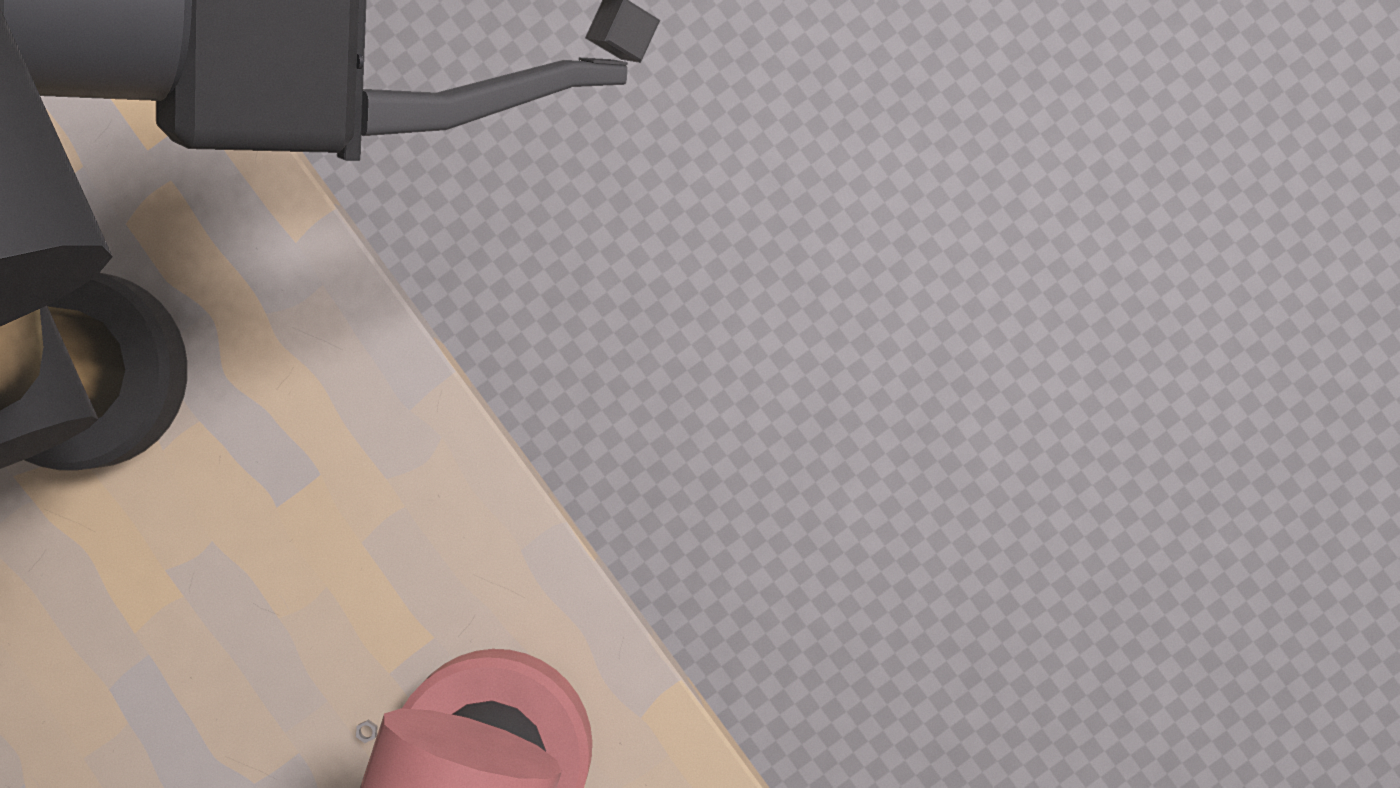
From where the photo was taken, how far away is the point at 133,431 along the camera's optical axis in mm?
771

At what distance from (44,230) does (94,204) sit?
0.448 meters

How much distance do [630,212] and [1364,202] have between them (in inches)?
29.69

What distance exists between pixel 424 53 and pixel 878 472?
635 millimetres

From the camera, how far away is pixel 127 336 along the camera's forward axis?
771 mm

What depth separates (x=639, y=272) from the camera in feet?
5.345

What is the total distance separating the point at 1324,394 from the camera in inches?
64.13

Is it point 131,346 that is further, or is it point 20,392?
point 131,346

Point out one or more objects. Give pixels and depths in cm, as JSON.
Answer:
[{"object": "block", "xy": [622, 29], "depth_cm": 59.1}]

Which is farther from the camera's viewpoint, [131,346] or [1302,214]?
[1302,214]

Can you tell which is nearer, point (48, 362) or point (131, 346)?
point (48, 362)

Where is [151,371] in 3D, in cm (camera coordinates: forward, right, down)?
(77.1, -26.6, -1.1)

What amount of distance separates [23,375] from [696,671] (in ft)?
3.580

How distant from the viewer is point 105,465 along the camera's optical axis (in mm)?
785

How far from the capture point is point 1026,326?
1.629 metres

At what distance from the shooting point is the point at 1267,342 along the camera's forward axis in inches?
64.13

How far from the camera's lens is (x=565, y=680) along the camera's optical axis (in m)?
0.797

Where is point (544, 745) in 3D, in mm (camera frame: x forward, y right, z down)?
(770, -76, 171)
